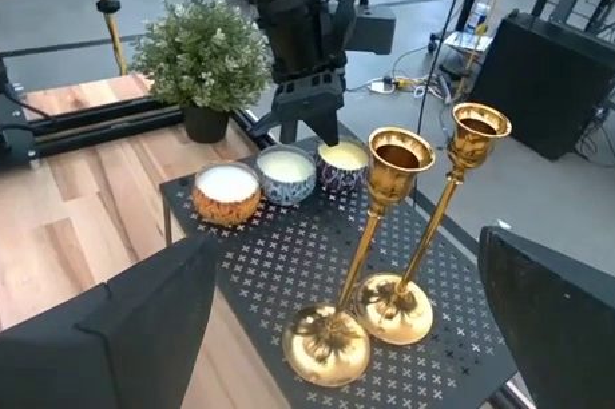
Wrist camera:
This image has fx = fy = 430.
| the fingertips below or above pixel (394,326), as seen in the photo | above |
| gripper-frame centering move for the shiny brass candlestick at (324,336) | left by 1 mm, then down by 172 mm |
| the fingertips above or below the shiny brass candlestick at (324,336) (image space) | above |
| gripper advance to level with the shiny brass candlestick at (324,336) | 161 mm |
